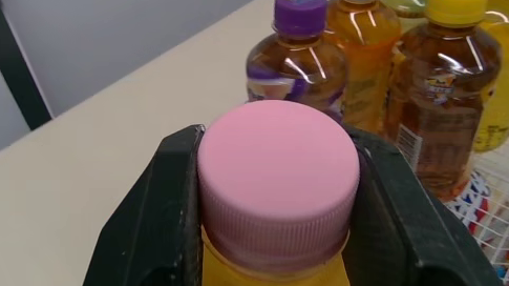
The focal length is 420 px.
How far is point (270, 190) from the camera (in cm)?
7.3
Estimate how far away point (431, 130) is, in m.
0.260
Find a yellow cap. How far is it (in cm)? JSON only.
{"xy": [457, 0], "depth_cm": 22.0}
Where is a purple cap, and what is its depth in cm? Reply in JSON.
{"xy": [298, 6], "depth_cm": 22.6}
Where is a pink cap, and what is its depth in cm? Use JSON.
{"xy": [277, 163], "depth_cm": 7.8}
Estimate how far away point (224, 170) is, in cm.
7.7
